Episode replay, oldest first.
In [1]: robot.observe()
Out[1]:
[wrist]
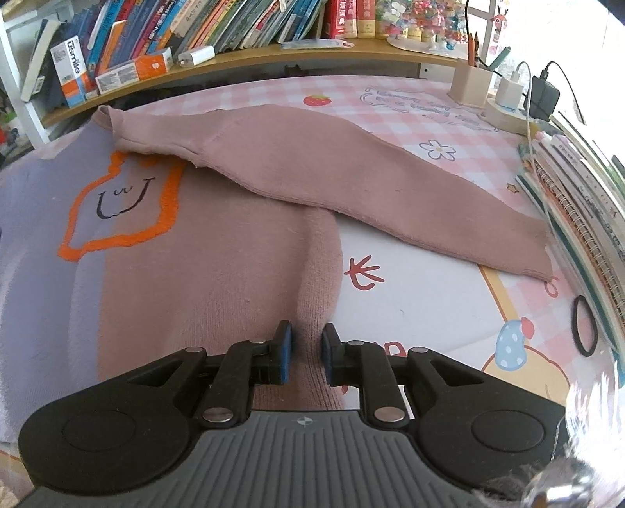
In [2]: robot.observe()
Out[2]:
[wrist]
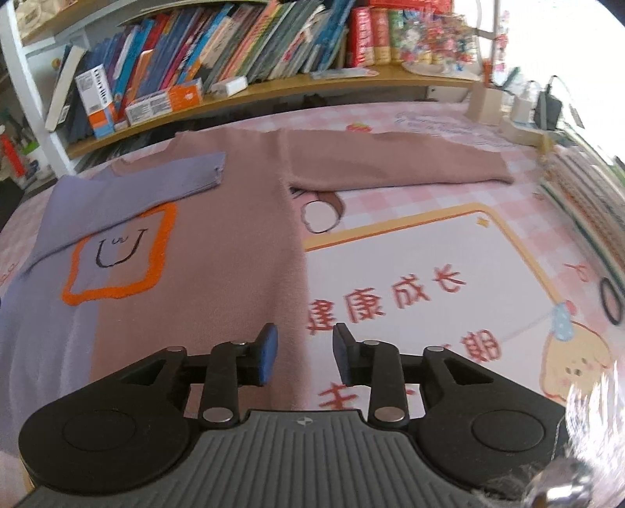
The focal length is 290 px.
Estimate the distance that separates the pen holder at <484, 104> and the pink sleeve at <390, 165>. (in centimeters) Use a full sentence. In the real scene, the pen holder at <484, 104> and the pink sleeve at <390, 165> are separated by 27.7 centimetres, point to point.
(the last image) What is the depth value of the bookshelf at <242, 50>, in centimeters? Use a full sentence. The z-distance from the camera to the bookshelf at <242, 50> is 43.8 centimetres.
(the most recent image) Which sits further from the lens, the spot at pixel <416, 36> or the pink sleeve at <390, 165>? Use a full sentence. Of the pink sleeve at <390, 165> and the spot at pixel <416, 36>, the more remote from the camera is the spot at pixel <416, 36>.
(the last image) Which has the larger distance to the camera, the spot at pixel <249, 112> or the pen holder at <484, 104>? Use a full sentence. In terms of distance to the camera, between the spot at pixel <249, 112> and the pen holder at <484, 104> the larger belongs to the spot at pixel <249, 112>.
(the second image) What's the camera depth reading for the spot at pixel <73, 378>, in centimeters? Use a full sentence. The spot at pixel <73, 378> is at a depth of 17.0 centimetres.
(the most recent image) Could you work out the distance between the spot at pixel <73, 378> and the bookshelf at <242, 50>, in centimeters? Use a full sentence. The actual distance between the spot at pixel <73, 378> and the bookshelf at <242, 50> is close to 56.4 centimetres.
